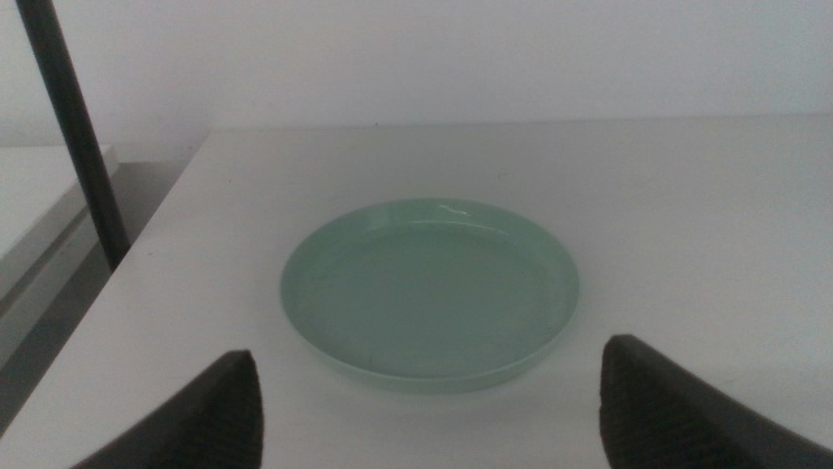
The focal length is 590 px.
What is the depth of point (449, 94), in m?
0.618
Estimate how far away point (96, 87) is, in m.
0.609
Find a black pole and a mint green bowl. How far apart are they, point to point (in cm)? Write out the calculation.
Black pole: at (72, 130), depth ≈ 39.0 cm
Mint green bowl: at (430, 287), depth ≈ 38.8 cm
Gap across the image ≈ 25.7 cm
Depth gap = 39.0 - 38.8 = 0.2 cm
Straight-line distance = sqrt(gap across the image^2 + depth gap^2) = sqrt(25.7^2 + 0.2^2) = 25.7 cm
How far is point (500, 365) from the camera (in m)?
0.324
